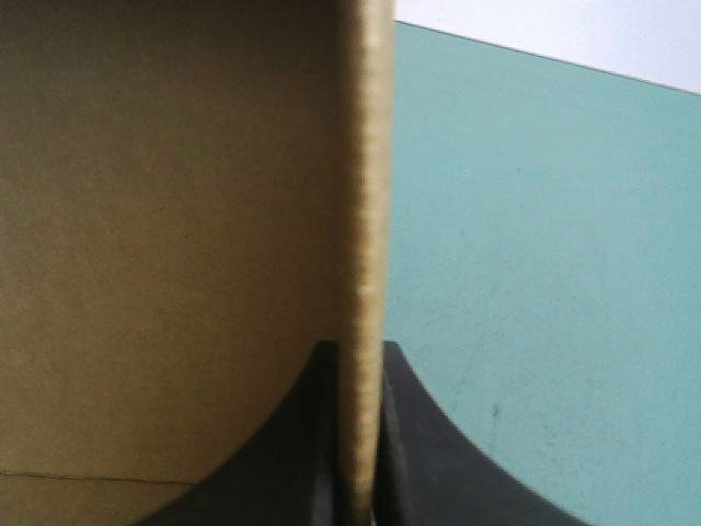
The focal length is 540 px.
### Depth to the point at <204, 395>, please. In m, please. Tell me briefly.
In this image, the depth of the point at <204, 395> is roughly 0.194 meters.

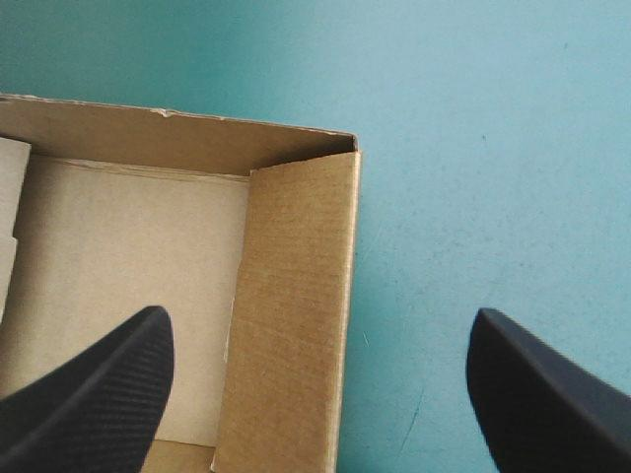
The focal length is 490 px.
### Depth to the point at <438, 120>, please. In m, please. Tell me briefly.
In this image, the depth of the point at <438, 120> is roughly 0.339 meters.

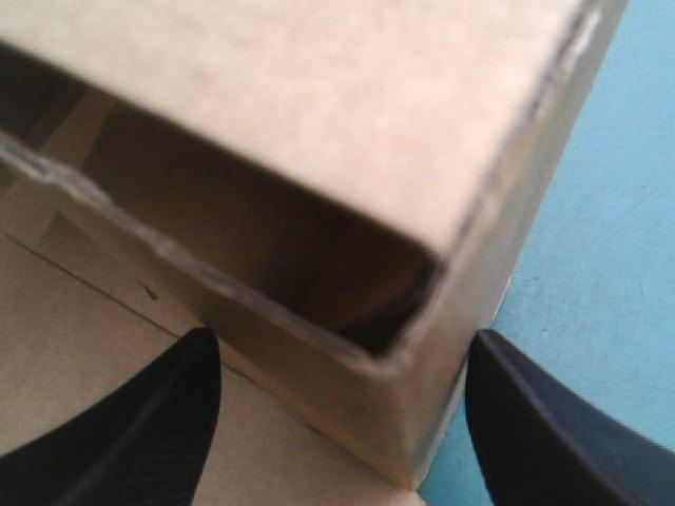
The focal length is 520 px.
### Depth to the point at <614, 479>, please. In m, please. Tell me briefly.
In this image, the depth of the point at <614, 479> is roughly 0.065 meters.

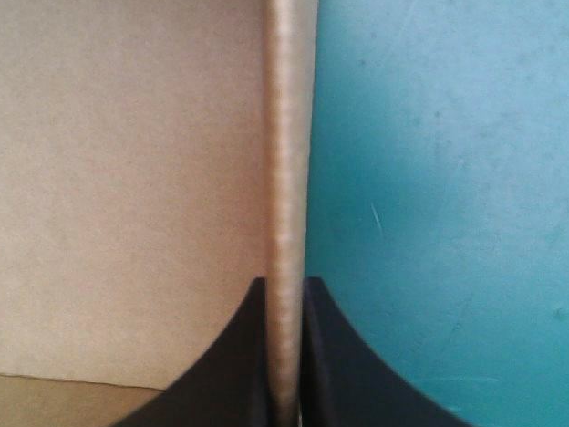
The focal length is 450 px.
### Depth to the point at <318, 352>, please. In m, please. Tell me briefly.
In this image, the depth of the point at <318, 352> is roughly 0.084 meters.

